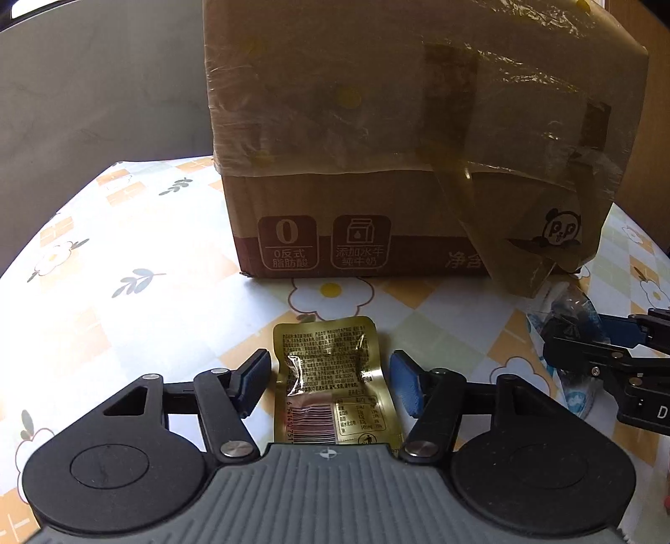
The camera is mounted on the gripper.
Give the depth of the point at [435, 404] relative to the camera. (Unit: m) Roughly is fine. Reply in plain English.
The estimated depth of the point at [435, 404] from the camera is 0.08 m.
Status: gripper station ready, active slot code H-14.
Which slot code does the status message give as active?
The active slot code is H-14.
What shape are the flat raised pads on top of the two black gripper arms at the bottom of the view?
Round, like discs
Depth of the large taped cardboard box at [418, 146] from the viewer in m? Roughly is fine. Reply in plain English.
The large taped cardboard box at [418, 146] sits 0.14 m from the camera.
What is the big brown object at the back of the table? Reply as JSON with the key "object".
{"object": "cardboard box"}
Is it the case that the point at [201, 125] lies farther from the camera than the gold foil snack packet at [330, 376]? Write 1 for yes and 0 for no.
1
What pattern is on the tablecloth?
It has pale checks with white flowers and small leafy sprigs.
